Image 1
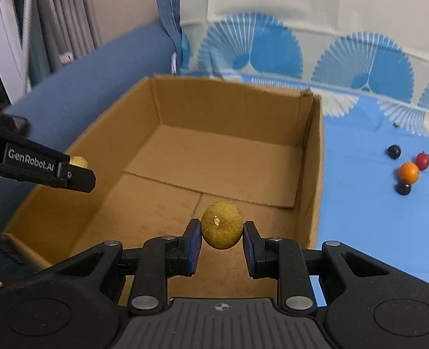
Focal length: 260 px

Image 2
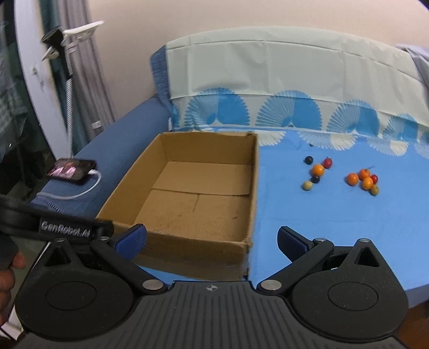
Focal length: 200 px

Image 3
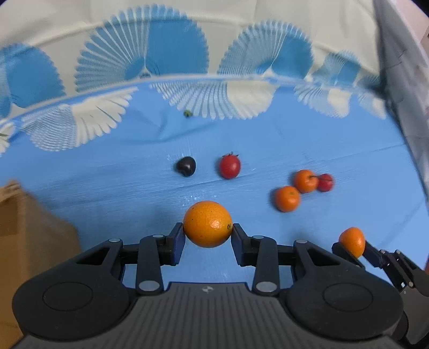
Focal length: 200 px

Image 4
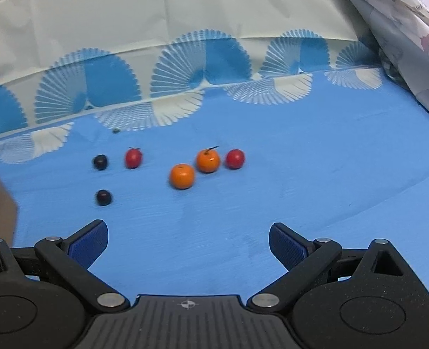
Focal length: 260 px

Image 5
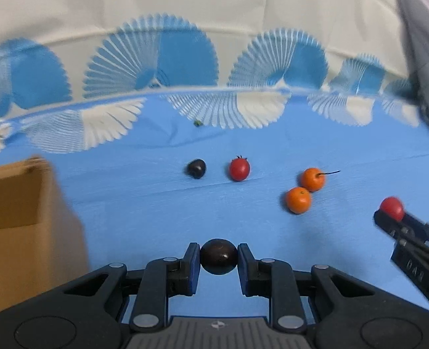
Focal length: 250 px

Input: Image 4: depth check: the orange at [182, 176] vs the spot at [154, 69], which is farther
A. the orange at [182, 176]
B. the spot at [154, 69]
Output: B.
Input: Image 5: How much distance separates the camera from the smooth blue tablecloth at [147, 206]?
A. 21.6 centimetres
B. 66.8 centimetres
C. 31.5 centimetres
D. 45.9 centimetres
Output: C.
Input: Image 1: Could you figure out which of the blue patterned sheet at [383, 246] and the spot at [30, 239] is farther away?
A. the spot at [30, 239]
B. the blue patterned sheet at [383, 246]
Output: B.
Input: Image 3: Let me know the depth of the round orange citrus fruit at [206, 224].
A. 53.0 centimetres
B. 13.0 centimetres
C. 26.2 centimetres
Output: B.
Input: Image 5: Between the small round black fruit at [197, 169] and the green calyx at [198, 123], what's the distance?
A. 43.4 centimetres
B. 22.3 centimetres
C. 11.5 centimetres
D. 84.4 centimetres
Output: C.
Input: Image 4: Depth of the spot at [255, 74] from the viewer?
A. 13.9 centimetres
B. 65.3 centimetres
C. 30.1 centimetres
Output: B.
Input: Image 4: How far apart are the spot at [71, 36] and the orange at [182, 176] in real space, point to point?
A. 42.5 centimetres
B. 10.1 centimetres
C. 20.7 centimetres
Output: A.
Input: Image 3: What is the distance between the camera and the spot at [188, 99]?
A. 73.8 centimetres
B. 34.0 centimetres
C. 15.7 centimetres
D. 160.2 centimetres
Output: B.
